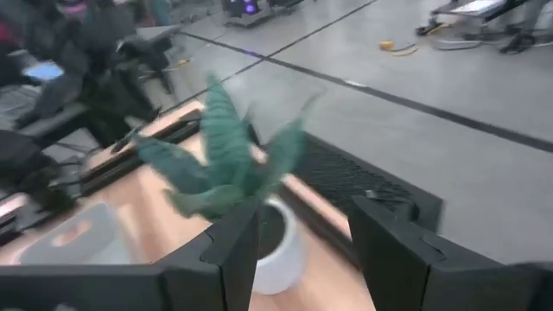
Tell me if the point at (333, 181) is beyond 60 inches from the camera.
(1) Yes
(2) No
(2) No
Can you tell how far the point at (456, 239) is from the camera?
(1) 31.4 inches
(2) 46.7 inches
(2) 46.7 inches
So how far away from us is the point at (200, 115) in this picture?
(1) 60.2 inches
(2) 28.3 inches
(2) 28.3 inches
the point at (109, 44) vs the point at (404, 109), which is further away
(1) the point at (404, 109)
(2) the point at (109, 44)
(1) the point at (404, 109)
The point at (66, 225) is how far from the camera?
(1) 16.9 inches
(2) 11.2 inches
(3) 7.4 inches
(1) 16.9 inches
